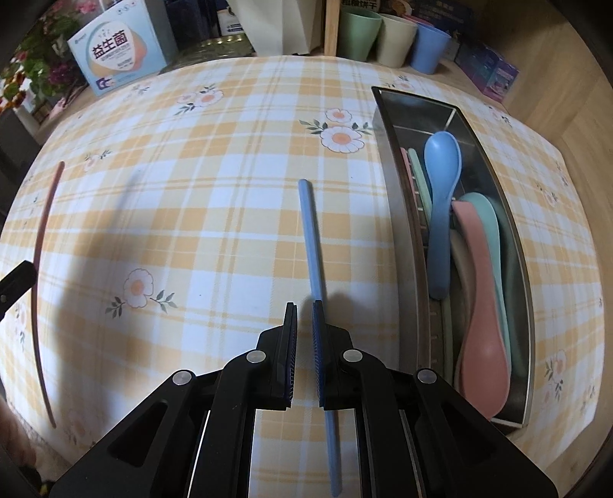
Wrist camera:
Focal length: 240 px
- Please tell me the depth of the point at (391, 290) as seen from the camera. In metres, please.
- 0.145 meters.
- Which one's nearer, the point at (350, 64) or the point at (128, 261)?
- The point at (128, 261).
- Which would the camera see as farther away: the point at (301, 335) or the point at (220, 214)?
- The point at (220, 214).
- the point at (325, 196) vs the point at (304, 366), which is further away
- The point at (325, 196).
